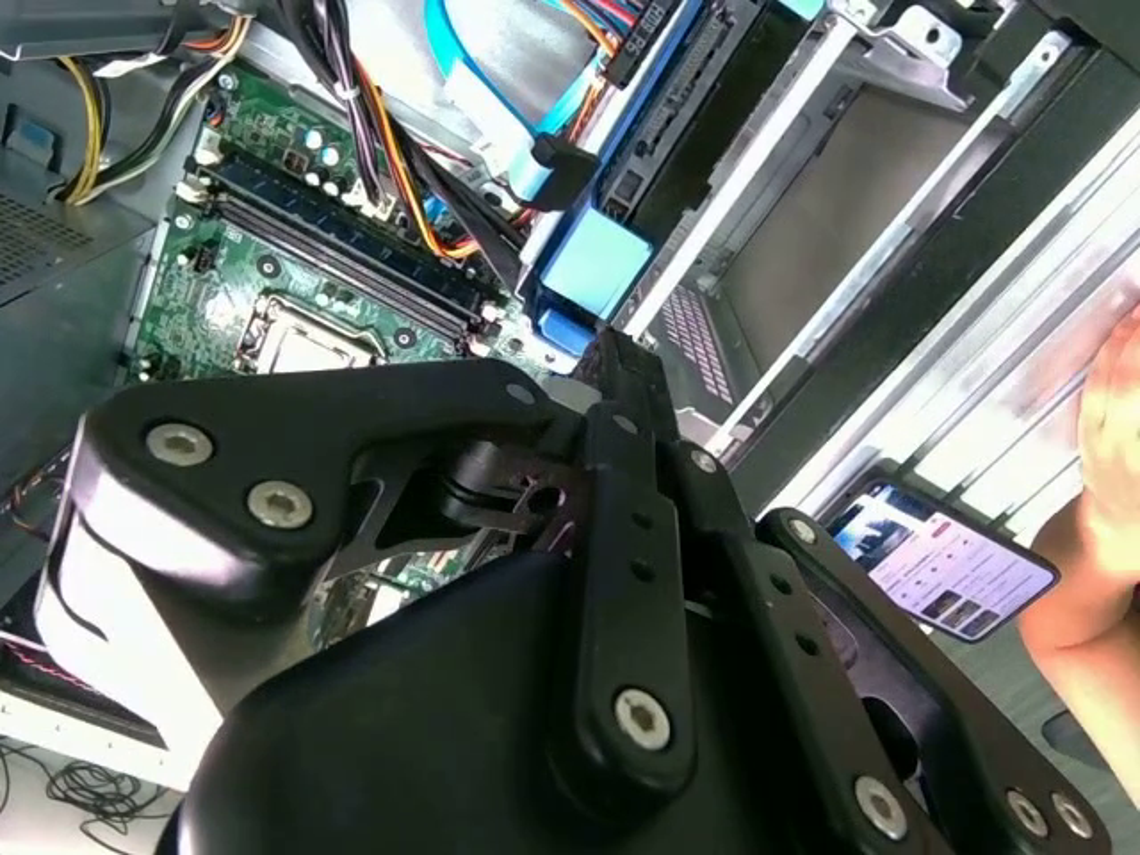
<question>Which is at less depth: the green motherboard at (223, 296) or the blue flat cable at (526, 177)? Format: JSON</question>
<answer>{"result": "blue flat cable"}</answer>
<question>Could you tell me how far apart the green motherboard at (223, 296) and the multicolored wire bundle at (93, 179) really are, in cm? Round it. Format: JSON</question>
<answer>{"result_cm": 7}</answer>
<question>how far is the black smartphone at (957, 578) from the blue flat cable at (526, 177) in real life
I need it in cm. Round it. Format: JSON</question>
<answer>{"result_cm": 44}</answer>
